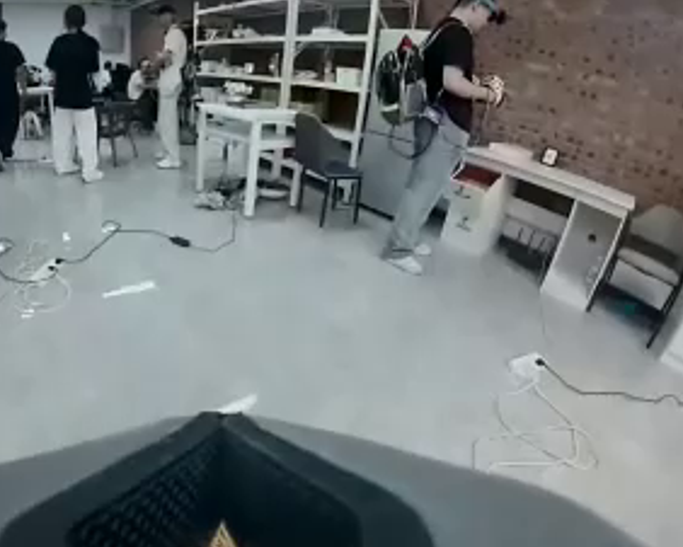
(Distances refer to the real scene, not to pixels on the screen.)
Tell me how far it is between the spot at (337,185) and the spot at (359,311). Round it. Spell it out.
one hundred seventy-one centimetres
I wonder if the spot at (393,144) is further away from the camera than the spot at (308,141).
yes
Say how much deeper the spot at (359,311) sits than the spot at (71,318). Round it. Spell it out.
fifty-nine centimetres
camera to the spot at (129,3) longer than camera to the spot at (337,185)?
yes
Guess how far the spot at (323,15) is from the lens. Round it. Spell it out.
three hundred forty-one centimetres
